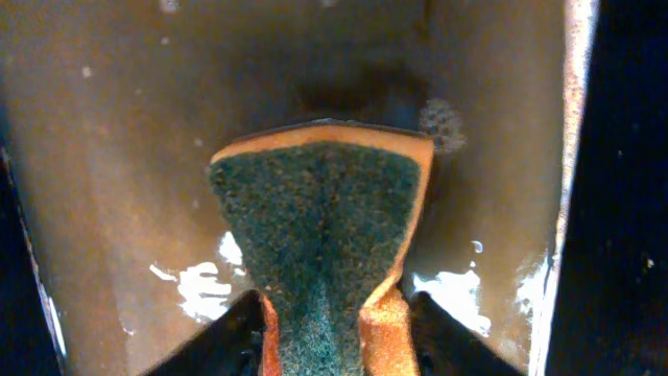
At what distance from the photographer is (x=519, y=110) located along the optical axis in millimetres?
98

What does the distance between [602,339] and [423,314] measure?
0.057m

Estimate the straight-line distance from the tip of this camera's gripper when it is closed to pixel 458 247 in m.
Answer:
0.045

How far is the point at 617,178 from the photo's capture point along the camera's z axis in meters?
0.087

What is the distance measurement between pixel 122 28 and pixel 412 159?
0.089m

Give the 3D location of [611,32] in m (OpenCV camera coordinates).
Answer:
(0.071, -0.040, 0.087)

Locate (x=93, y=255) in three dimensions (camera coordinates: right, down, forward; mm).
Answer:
(-82, 22, 112)

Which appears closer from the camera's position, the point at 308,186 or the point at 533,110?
the point at 308,186

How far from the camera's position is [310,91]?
0.098m

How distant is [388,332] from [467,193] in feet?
0.157

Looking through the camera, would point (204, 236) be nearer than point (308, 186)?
No

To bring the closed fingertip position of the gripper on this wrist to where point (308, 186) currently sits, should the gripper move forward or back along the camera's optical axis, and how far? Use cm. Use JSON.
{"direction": "back", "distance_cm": 1.8}

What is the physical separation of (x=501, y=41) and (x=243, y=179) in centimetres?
7.9

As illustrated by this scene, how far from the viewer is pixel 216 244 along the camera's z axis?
0.111 metres

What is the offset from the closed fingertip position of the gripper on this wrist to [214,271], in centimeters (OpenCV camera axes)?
(-4.0, -0.6, 1.8)

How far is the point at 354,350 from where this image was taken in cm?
8.6

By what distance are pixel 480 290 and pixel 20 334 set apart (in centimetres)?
15.0

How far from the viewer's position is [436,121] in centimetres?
9.9

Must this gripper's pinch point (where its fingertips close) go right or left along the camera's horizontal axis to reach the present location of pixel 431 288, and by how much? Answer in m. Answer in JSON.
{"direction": "right", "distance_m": 0.033}

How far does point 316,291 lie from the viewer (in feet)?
0.275

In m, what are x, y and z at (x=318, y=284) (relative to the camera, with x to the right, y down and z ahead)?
(-0.004, 0.024, 0.083)

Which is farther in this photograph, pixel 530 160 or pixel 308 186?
pixel 530 160

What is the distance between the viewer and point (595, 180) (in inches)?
3.69

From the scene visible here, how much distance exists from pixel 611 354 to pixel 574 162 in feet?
0.178

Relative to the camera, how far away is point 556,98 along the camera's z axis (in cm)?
9.7
